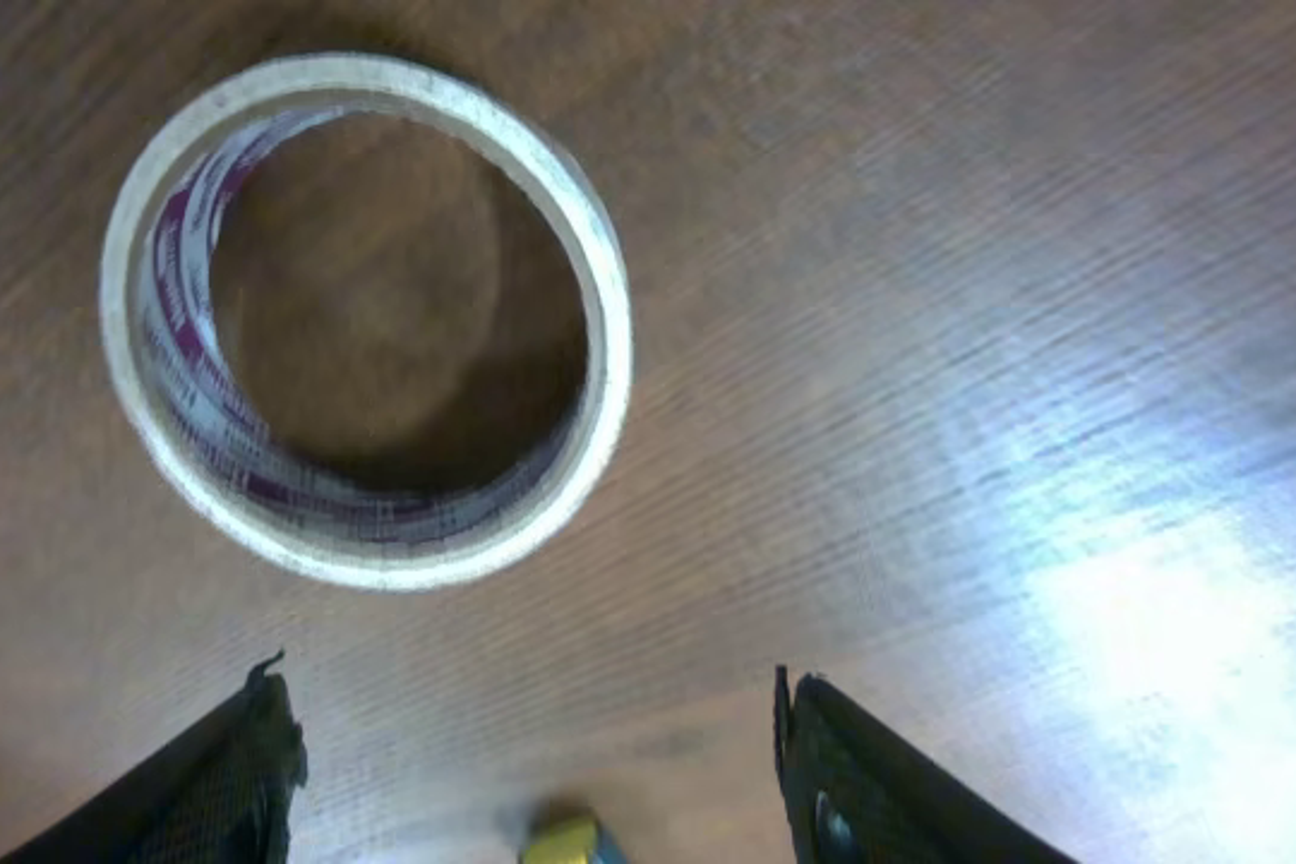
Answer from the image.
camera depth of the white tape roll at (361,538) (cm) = 15.0
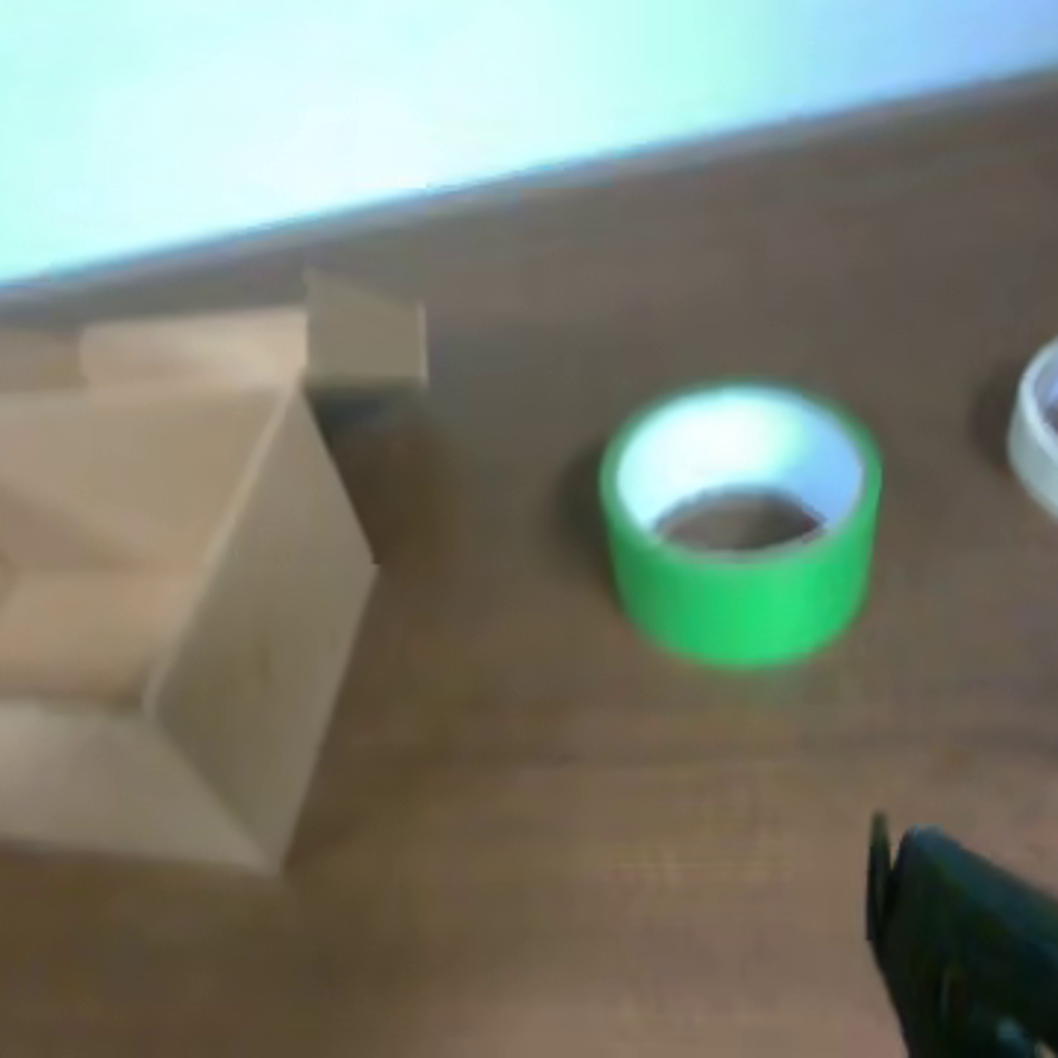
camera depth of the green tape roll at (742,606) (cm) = 30.2
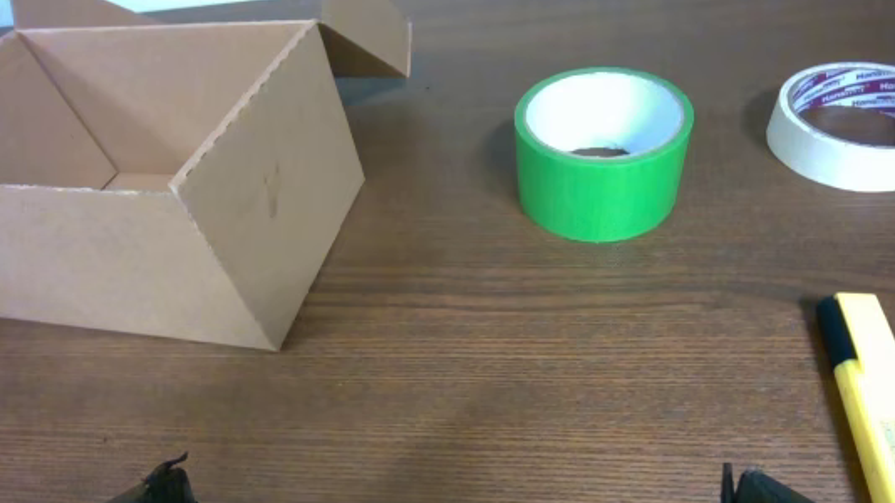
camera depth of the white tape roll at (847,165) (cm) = 28.4
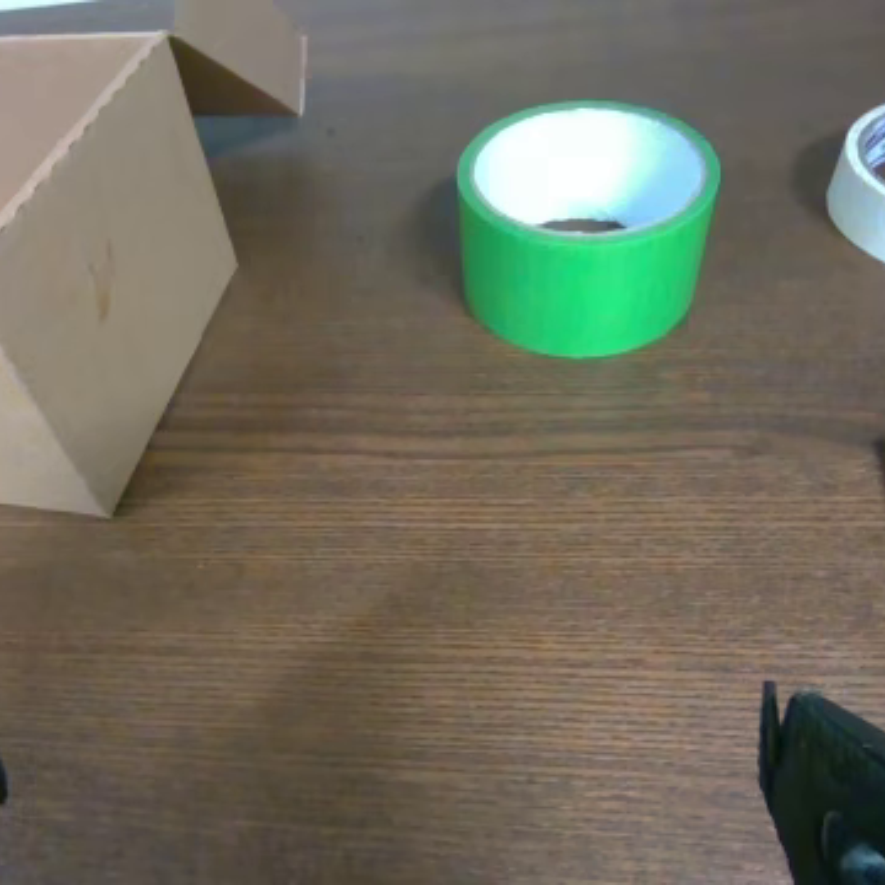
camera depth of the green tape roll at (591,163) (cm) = 31.8
